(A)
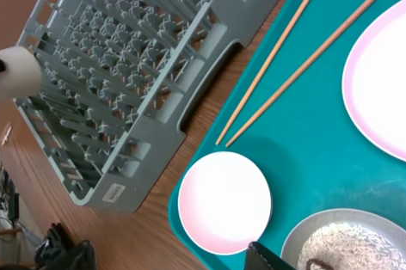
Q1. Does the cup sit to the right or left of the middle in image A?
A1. left

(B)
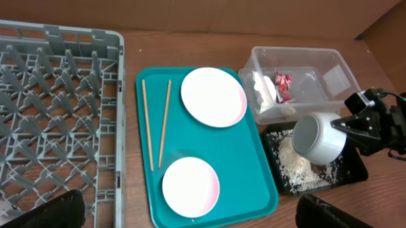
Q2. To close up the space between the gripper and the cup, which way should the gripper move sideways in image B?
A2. right

